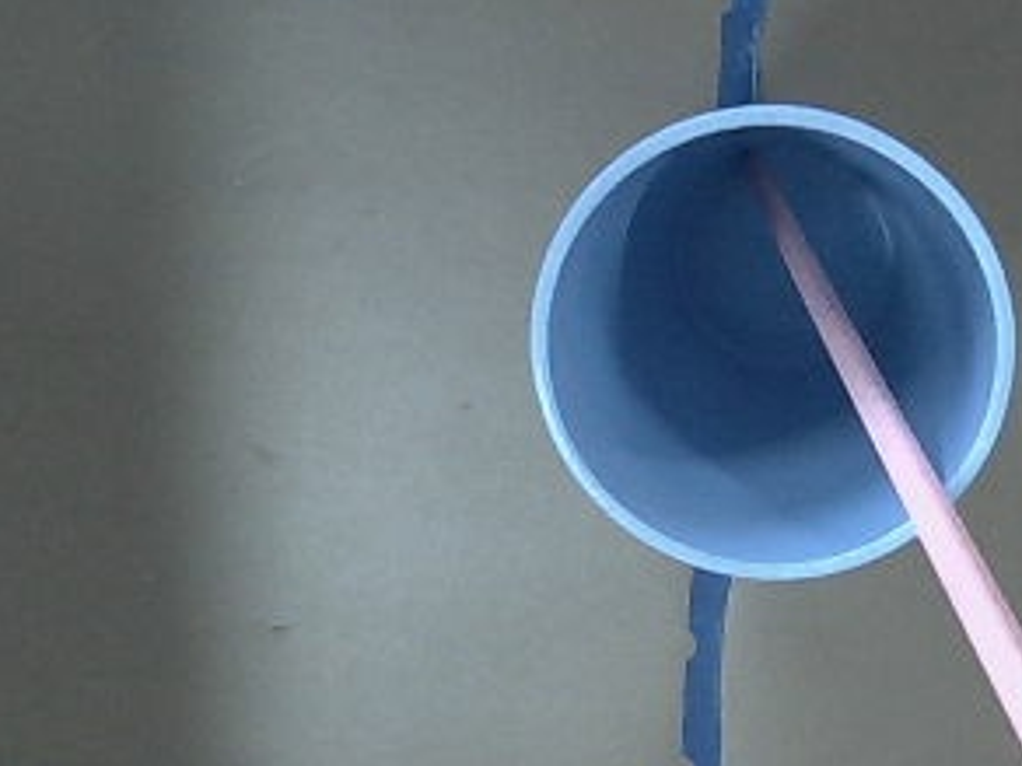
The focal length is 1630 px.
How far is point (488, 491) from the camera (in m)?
0.39
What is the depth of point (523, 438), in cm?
38.8
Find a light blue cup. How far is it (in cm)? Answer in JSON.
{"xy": [687, 393], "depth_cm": 34.1}
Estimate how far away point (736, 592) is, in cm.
39.3
